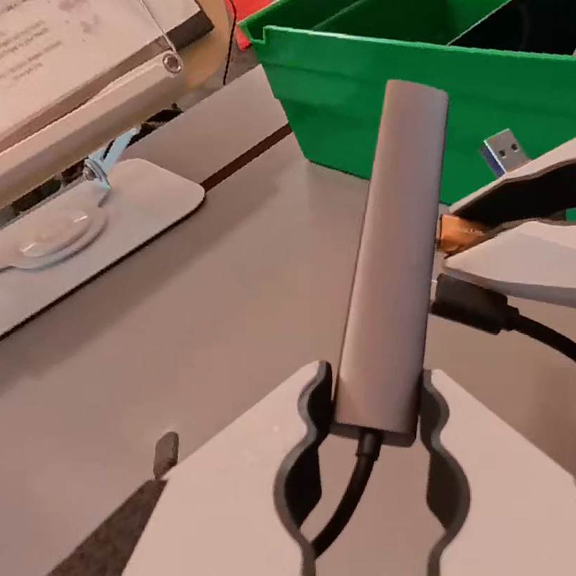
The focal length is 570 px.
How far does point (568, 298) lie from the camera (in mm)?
142

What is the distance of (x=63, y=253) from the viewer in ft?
1.667

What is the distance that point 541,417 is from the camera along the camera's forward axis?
237 millimetres

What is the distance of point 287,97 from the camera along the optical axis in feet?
1.542

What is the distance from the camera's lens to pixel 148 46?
441mm

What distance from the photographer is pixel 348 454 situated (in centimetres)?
25.8

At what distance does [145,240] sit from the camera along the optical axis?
0.488 m

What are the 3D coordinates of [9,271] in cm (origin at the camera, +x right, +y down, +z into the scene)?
(-22.0, -0.1, 52.2)

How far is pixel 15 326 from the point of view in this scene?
45.0cm

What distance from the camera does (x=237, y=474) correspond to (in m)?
0.094
